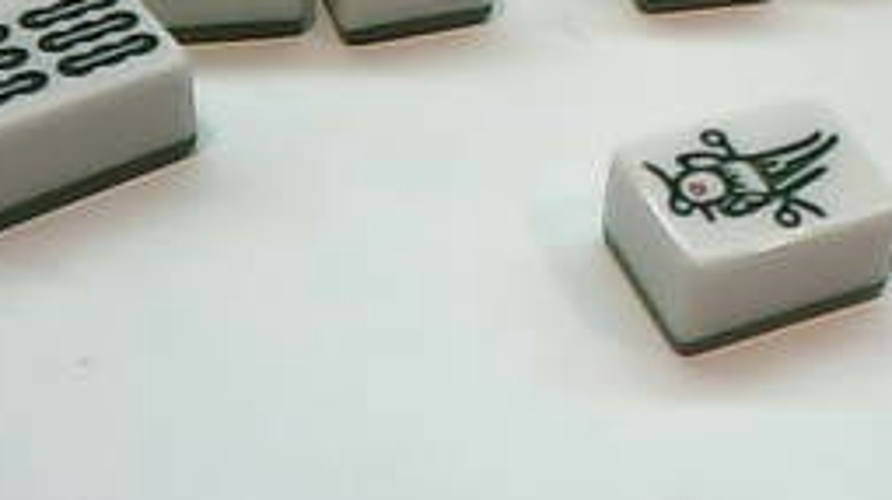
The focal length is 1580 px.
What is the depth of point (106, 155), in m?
0.278
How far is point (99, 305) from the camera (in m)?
0.262
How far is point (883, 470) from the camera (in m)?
0.254
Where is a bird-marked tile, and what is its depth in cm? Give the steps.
Position in the image: (750, 218)
Edges: (618, 261), (886, 181)
Span in pixels = √((886 − 618)² + (261 − 181)²) = 280 px
True span ≈ 4.8 cm
Depth = focal length × true span / span in pixels = 1580 × 4.8 / 280 = 27.1 cm
